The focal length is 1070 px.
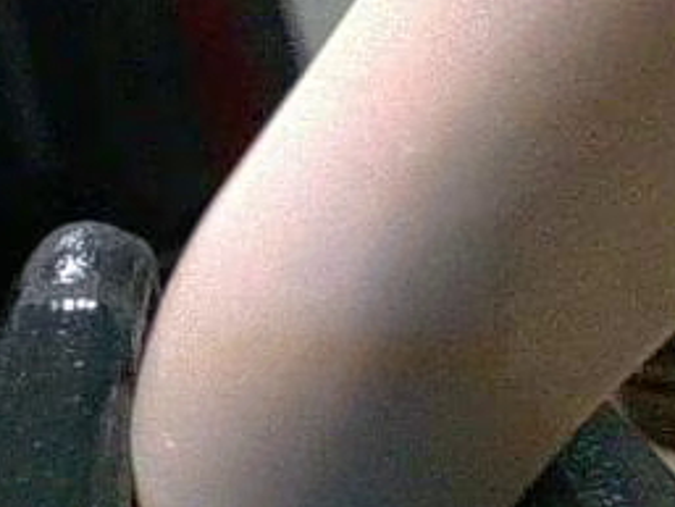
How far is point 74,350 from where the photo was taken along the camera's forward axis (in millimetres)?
67

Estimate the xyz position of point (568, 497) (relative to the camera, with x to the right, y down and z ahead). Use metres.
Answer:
(0.013, 0.014, 0.065)

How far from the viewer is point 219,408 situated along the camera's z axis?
6.2cm

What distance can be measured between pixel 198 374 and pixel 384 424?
0.037 feet

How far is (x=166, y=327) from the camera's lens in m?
0.066

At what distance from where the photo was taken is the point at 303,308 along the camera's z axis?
5.9 centimetres

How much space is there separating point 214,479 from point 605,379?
0.074 ft

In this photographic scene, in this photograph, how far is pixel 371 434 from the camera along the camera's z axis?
0.196 feet

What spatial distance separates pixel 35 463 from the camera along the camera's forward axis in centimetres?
5.8

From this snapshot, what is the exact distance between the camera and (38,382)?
6.4 centimetres

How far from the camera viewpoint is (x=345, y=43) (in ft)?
0.202

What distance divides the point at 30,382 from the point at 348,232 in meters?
0.022

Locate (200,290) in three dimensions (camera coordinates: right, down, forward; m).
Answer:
(-0.008, 0.002, 0.064)

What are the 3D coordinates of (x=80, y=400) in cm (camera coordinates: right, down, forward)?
(-1.6, 0.9, 6.3)

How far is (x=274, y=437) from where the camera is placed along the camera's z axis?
60 mm
